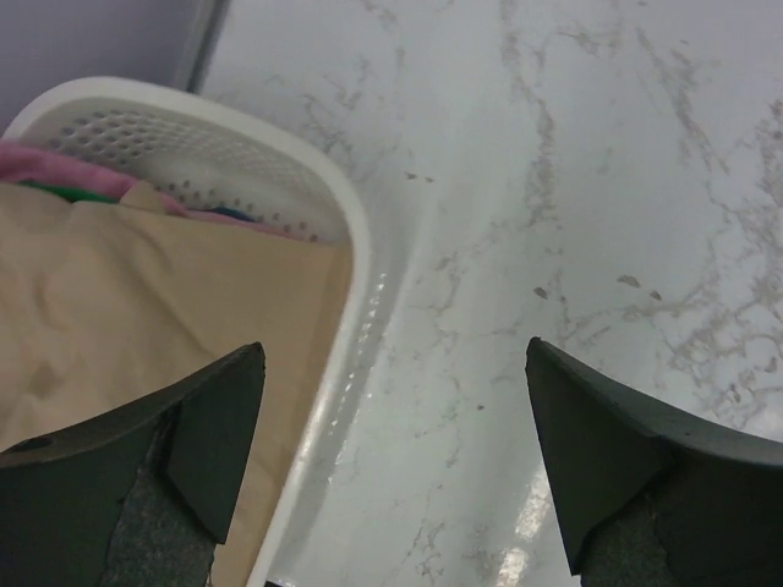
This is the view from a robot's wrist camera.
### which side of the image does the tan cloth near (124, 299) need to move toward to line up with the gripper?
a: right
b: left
a: right

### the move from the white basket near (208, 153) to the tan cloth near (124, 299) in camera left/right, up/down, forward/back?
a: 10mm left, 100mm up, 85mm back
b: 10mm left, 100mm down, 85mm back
b: 10mm left, 100mm down, 85mm back

